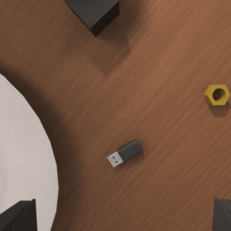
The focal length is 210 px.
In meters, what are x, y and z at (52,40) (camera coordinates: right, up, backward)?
(-0.057, 0.070, -0.206)

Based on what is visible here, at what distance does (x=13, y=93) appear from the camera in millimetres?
194

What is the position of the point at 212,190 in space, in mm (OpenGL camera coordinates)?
(104, -80, -219)

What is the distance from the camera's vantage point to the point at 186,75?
20.4cm

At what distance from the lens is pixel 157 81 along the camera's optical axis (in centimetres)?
20.6

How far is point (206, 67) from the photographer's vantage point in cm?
20.2

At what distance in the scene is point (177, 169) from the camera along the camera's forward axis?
0.715 feet

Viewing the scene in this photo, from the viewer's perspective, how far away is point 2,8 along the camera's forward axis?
204 mm

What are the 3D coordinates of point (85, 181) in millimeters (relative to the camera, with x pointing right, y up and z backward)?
(-30, -68, -224)

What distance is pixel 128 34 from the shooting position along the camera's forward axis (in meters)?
0.202

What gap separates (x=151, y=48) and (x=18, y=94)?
0.412ft

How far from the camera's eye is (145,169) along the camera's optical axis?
0.219 metres

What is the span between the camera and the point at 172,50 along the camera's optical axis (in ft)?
0.661
